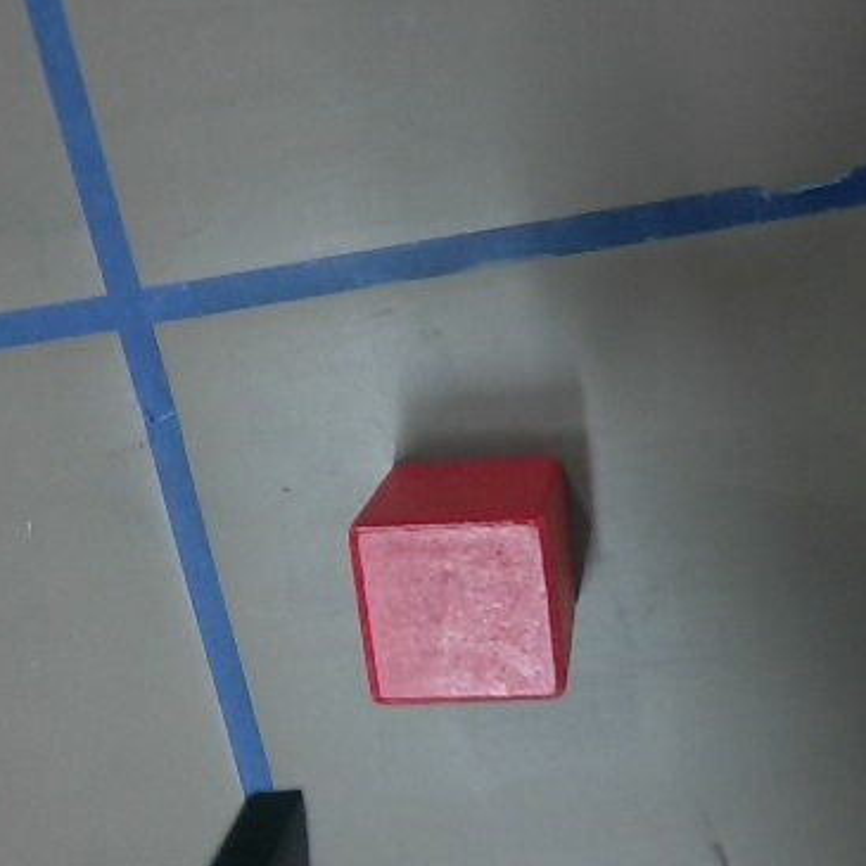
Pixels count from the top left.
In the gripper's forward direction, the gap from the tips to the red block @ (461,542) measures 4.1 inches.
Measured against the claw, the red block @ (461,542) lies left.
